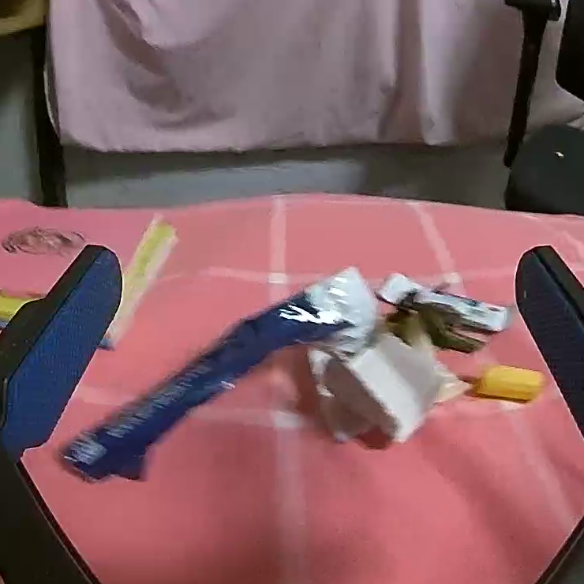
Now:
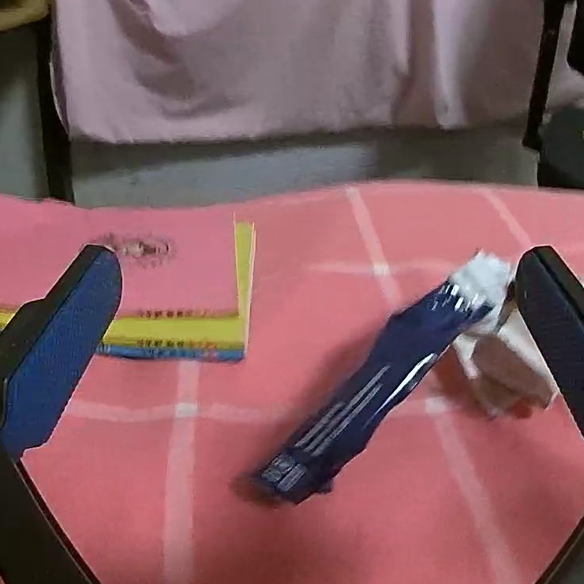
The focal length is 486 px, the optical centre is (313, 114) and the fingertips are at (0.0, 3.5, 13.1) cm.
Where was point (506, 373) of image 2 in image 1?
[351, 398]
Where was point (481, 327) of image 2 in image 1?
[338, 345]
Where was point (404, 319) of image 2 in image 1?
[249, 326]
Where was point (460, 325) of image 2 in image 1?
[306, 340]
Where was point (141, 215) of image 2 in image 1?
[74, 212]
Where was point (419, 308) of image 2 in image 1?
[268, 318]
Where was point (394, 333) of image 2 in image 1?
[237, 339]
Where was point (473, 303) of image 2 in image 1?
[331, 318]
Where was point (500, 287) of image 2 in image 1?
[377, 304]
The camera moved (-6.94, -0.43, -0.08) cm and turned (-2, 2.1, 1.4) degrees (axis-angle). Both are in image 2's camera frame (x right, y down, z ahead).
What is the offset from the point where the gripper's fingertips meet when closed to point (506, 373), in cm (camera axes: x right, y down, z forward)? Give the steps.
Same point in image 1: (351, 398)
Lens distortion: too large to triangulate
Depth ~ 17.0 cm
Right of the camera ~ 8.0 cm
Down from the camera ~ 10.8 cm
Offset = (right, down, depth) - fingertips = (8.0, 10.8, 17.0) - (0.0, 3.5, 13.1) = (8.0, 7.3, 3.9) cm
If I closed now, would that point be between the fingertips? no
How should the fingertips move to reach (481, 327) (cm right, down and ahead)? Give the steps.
Same point in image 1: (338, 345)
Lens distortion: too large to triangulate
Depth ~ 18.0 cm
Right of the camera ~ 7.0 cm
Down from the camera ~ 8.9 cm
Offset = (right, down, depth) - fingertips = (7.0, 8.9, 18.0) - (0.0, 3.5, 13.1) = (7.0, 5.4, 4.9) cm
If I closed now, would that point be between the fingertips? no
